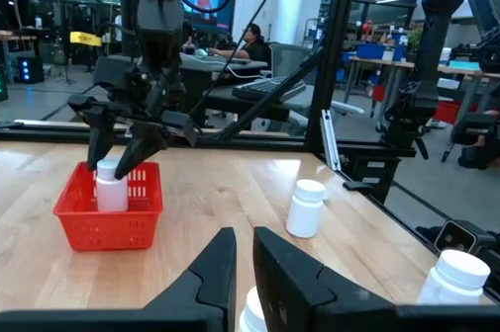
Operator: If this shot were displayed unmirrored, unlike a selfie preview, is the bottle at x=304, y=215 on the left or right of the round white cap at x=464, y=271? Answer in JSON.
Robot: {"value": "left"}
Operator: Which vertical edge of the picture, left or right, is nearest to the round white cap at x=464, y=271? Answer in JSON.
Robot: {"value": "right"}
Operator: Moving the red basket at x=100, y=231 the greatest distance sideways to touch a side border, which border, left or right, would it touch? Answer in JSON.
Robot: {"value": "right"}
Operator: If two balls were rolled at equal speed straight from the camera, one to the bottle at x=304, y=215 and one to the round white cap at x=464, y=271, which object would be hit later, the round white cap at x=464, y=271 or the bottle at x=304, y=215? Answer in JSON.
Robot: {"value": "the bottle"}
